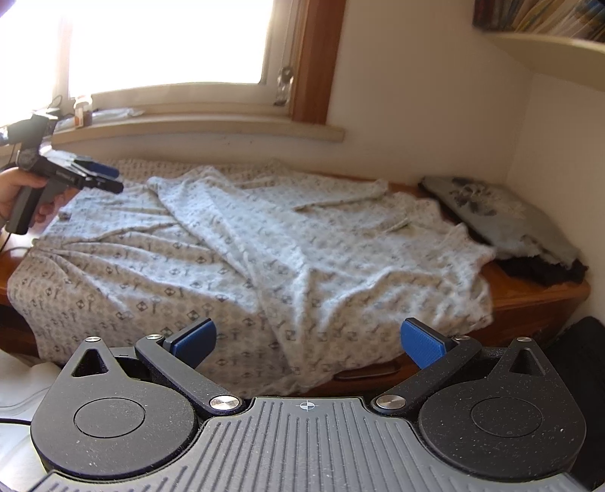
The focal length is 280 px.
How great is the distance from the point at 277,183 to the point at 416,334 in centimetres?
41.0

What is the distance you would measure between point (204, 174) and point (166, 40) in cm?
39.5

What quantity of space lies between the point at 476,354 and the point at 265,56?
2.174 feet

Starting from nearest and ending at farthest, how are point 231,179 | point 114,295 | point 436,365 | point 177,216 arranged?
point 436,365 → point 114,295 → point 177,216 → point 231,179

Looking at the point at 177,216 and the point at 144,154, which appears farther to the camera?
the point at 144,154

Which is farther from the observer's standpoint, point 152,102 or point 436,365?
point 152,102

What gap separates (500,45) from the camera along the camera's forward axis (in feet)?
1.458

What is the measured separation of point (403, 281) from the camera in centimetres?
30.6

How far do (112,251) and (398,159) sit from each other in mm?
589

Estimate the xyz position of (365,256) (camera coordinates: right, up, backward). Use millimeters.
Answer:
(68, -5, -334)

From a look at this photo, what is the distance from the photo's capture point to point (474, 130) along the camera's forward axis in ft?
1.913

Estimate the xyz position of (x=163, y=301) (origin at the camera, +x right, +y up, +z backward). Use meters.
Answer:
(-0.146, -0.049, -0.254)

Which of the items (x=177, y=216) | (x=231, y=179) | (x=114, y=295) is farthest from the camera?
(x=231, y=179)

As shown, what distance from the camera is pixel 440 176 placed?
0.620m

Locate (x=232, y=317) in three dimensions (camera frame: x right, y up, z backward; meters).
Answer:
(-0.074, -0.063, -0.260)

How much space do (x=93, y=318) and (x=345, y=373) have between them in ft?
0.910

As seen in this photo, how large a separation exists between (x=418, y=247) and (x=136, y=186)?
47.6 cm

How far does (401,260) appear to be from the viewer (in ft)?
1.107

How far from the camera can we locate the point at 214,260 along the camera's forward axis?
0.301 m

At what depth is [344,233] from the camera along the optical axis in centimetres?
36.8

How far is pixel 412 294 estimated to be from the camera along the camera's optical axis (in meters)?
0.293

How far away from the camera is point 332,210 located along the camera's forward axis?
0.422 m

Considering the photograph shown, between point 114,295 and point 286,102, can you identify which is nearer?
point 114,295
